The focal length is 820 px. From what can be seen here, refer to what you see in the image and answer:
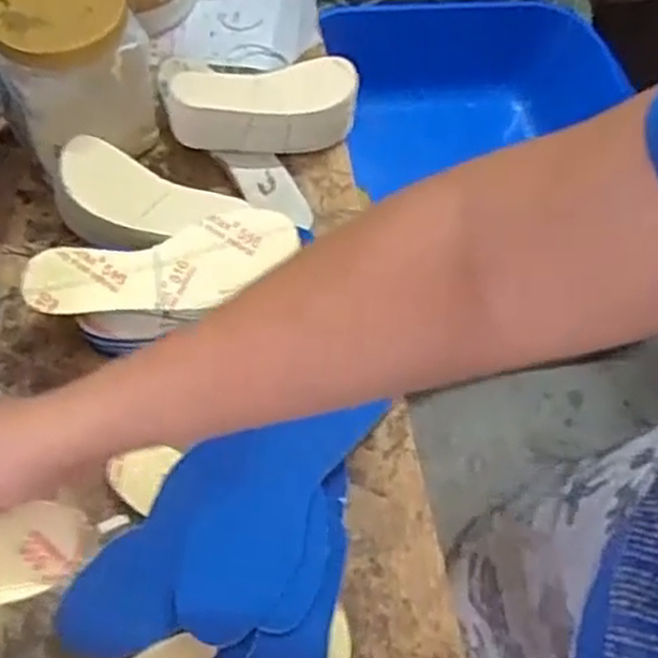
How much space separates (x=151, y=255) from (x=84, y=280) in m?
0.057

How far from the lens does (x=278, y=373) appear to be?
15.04 inches

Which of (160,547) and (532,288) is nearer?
(532,288)

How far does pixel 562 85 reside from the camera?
5.377 feet

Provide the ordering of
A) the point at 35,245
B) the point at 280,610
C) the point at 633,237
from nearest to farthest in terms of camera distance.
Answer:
the point at 633,237, the point at 280,610, the point at 35,245

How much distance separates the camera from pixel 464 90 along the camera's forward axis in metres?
1.588

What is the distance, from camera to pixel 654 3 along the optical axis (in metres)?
1.684

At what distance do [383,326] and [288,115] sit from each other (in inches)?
17.06

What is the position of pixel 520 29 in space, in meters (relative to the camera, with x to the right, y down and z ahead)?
(0.356, -0.561, 1.538)

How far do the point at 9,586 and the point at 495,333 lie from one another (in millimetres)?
309

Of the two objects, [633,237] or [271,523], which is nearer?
[633,237]

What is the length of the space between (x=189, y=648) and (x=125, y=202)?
1.166ft

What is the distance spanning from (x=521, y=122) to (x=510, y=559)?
1087 mm

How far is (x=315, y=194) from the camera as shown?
792mm

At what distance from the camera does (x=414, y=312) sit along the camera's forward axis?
35.5 cm

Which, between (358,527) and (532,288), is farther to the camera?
(358,527)

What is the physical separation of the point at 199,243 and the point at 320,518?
22.6cm

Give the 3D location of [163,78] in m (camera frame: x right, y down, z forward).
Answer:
(-0.165, -0.250, 0.788)

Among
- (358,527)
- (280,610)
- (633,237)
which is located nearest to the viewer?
(633,237)

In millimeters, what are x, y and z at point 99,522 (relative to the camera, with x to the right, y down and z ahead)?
(-180, 150, 640)

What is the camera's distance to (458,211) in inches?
13.27

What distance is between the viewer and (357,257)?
0.352 metres

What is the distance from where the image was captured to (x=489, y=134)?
5.548 feet
